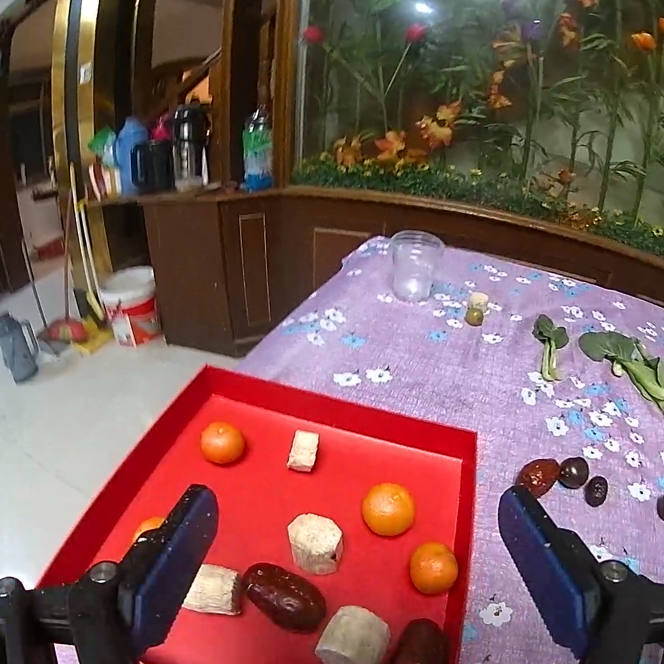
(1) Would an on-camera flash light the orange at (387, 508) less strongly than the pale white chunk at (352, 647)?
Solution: yes
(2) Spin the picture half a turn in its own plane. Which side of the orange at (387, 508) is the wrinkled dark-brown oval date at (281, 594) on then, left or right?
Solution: right
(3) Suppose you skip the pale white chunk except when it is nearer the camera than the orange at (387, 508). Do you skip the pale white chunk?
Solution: no
